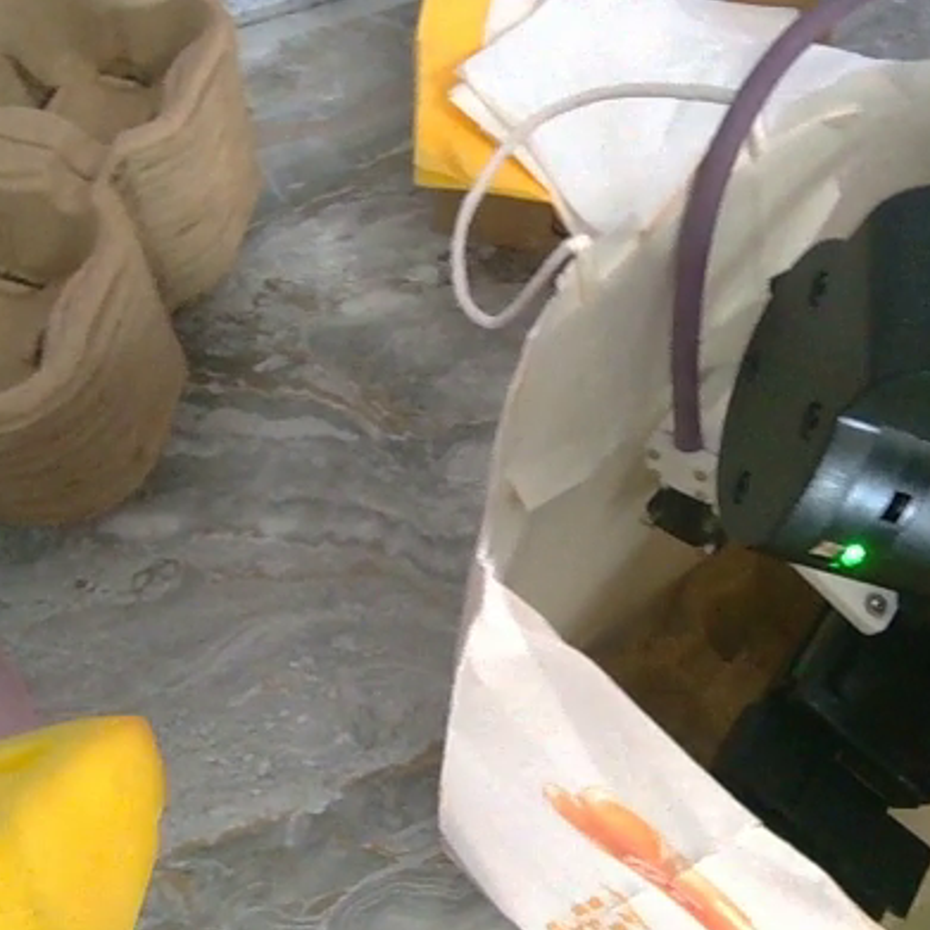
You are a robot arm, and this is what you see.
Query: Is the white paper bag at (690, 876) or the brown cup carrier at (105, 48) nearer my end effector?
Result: The white paper bag.
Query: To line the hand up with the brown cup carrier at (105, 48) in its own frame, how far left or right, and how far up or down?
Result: 19.9 cm left, then 4.2 cm up.
